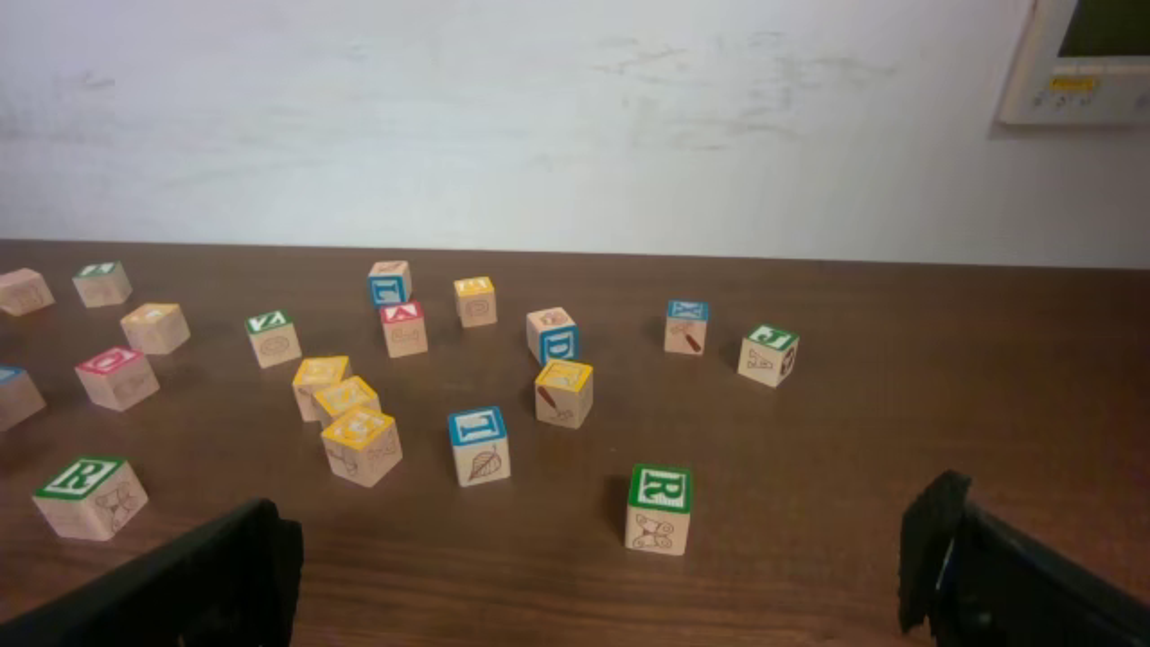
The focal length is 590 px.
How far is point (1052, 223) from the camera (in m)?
0.607
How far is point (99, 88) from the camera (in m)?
0.600
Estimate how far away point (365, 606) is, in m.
0.272
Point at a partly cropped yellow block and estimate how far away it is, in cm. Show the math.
Position in the image: (326, 371)
Edges: (299, 407), (333, 357)
Apparent span = √((333 - 299)² + (407 - 357)²) = 60 px
Physical span ≈ 3.9 cm
Depth = focal length × physical span / apparent span = 590 × 3.9 / 60 = 38.4 cm
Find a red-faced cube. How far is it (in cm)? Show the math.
Position in the image: (117, 378)
Edges: (105, 352), (131, 405)
Apparent span = √((131 - 105)² + (405 - 352)²) = 59 px
Physical span ≈ 4.1 cm
Depth = focal length × physical span / apparent span = 590 × 4.1 / 59 = 41.0 cm
